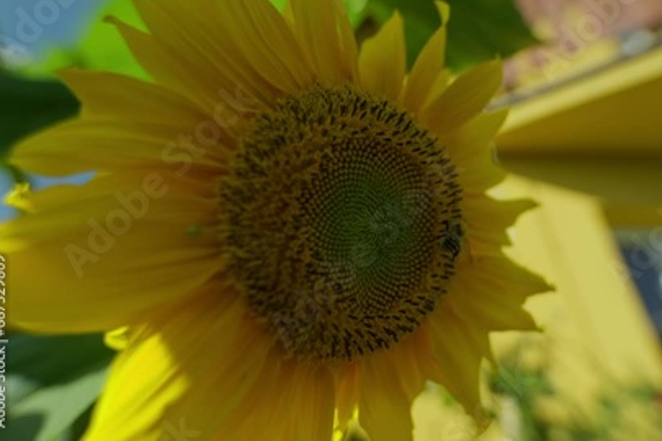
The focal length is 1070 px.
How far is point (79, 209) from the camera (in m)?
0.37
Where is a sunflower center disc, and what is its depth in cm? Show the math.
Position in the image: (339, 221)
Endpoints: (332, 87), (348, 358)
Apparent span = √((348 - 332)² + (358 - 87)²) = 271 px
True span ≈ 11.5 cm
Distance = focal length · true span / apparent span = 1070 · 11.5 / 271 = 45.4 cm
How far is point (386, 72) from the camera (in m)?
0.47
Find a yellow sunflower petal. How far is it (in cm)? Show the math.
Position in the image: (121, 149)
Endpoints: (13, 149), (224, 149)
Apparent span = 224 - 13 = 211 px
True span ≈ 7.7 cm
Distance = focal length · true span / apparent span = 1070 · 7.7 / 211 = 39.0 cm
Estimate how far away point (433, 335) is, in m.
0.46
